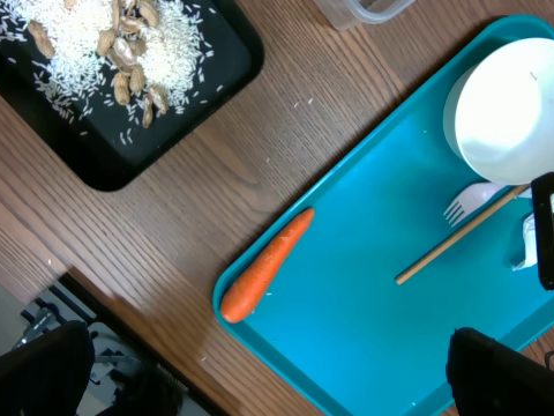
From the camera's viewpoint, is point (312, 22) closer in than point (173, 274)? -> Yes.
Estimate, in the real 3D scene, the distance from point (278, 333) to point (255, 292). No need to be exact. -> 7 centimeters.
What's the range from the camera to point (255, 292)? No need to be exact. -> 36 centimeters.
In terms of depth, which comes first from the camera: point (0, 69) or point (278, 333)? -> Point (0, 69).
